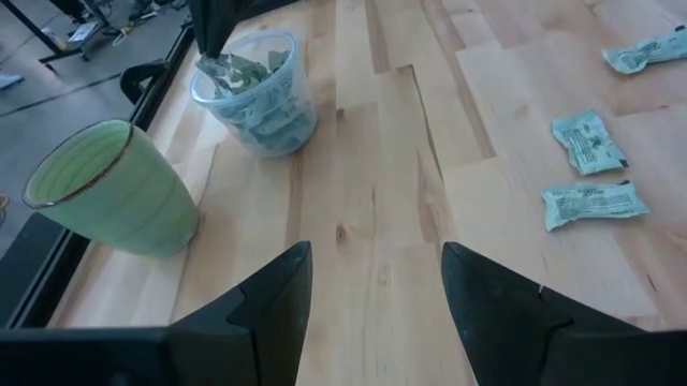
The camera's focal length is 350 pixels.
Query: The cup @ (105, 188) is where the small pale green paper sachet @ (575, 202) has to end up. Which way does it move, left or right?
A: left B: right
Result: A
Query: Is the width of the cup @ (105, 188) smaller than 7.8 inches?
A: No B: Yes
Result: B
